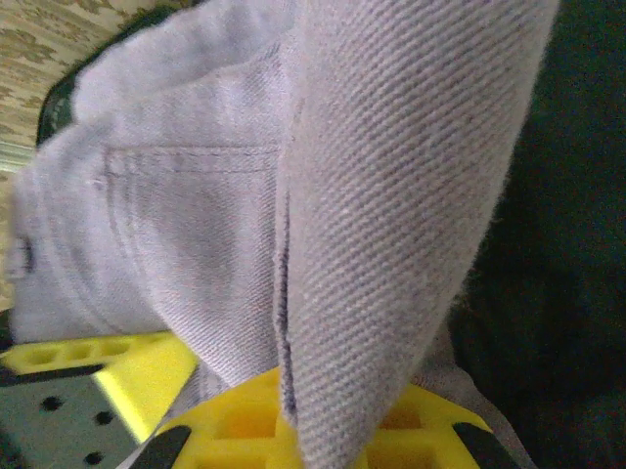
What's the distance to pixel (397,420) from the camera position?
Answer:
Measured from the camera, pixel (397,420) is 6.9 centimeters away.
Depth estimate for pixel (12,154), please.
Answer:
Pixel (12,154) appears at a camera distance of 71.5 centimeters.
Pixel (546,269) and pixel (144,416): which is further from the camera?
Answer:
From the camera's viewpoint, the farther of pixel (546,269) and pixel (144,416) is pixel (546,269).
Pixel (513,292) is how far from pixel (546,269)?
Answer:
The distance from pixel (546,269) to pixel (513,292) is 2.3 centimeters.
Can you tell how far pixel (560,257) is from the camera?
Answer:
Pixel (560,257) sits 22.0 centimeters from the camera.
